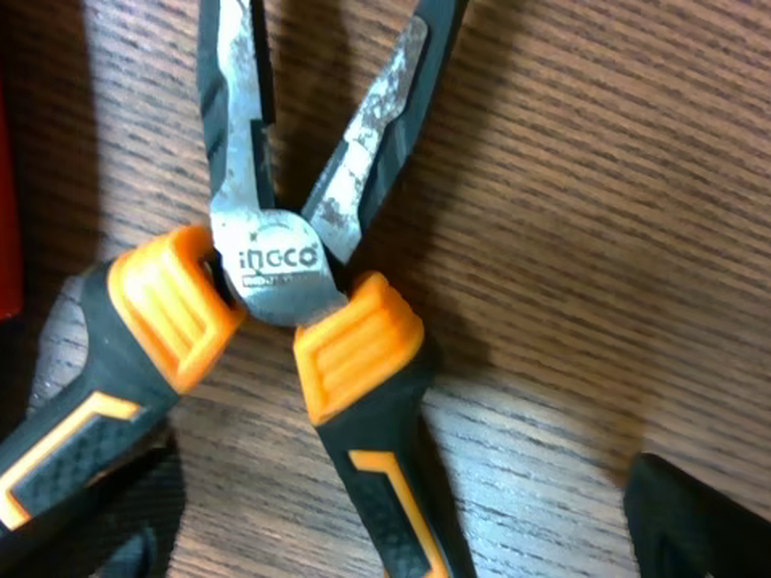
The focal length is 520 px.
The pliers at column 172, row 296 lies roughly 5.3 centimeters from the fingertips.
